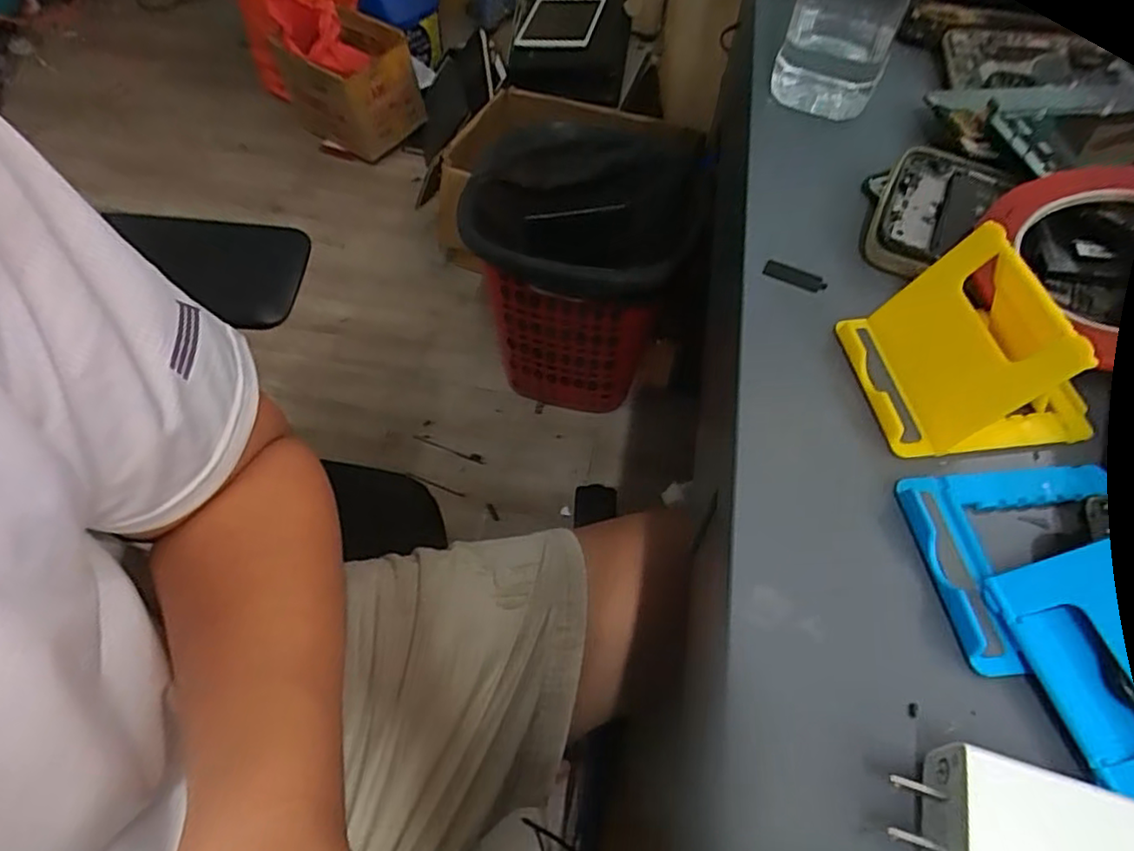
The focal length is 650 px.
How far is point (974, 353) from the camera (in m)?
0.22
